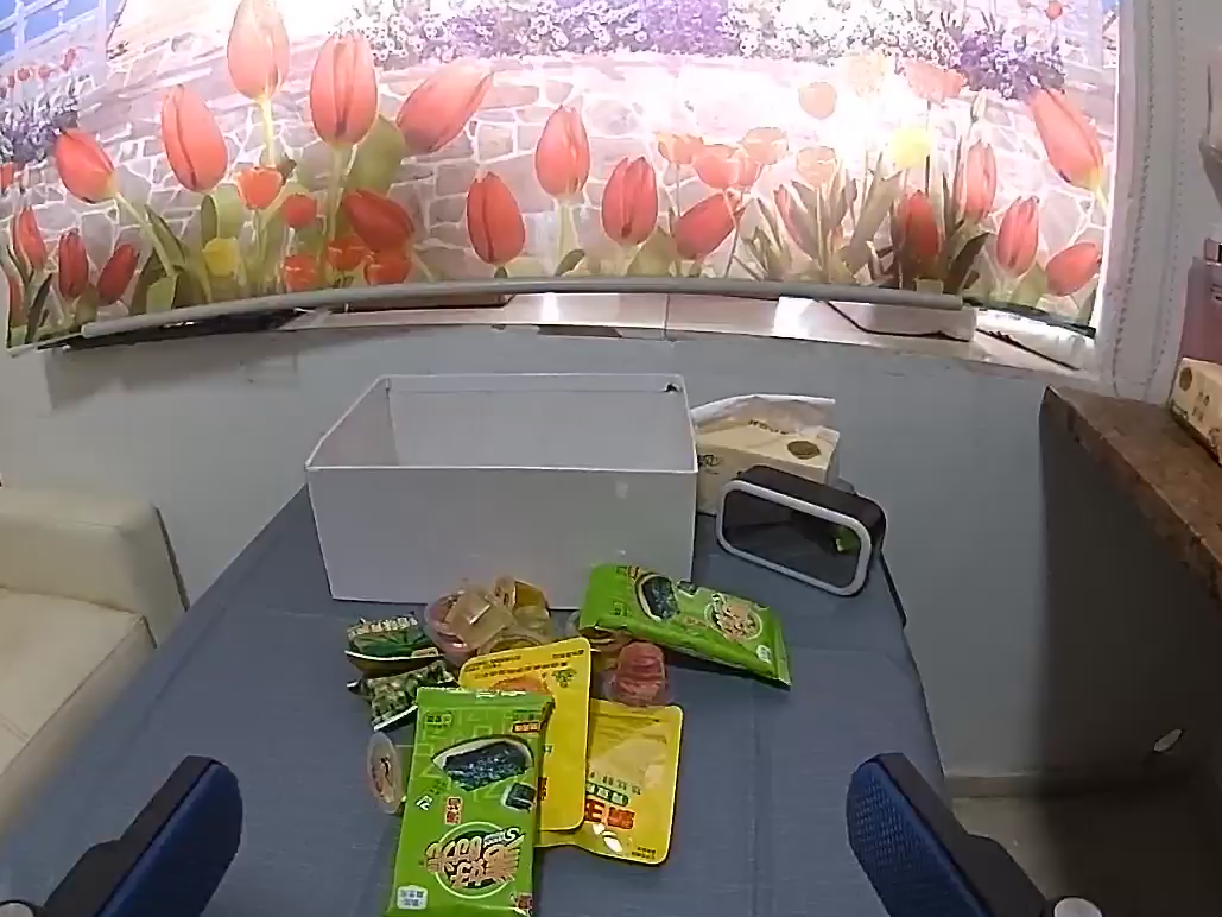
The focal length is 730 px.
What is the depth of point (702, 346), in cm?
77.4
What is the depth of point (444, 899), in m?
0.333
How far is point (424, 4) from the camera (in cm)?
59.4
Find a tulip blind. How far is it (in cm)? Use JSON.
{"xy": [349, 12], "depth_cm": 60.1}
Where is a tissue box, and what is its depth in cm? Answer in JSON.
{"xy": [752, 442], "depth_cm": 63.0}
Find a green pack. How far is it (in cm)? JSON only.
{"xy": [468, 828], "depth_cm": 36.0}
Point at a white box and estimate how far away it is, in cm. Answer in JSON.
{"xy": [442, 479], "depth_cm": 51.0}
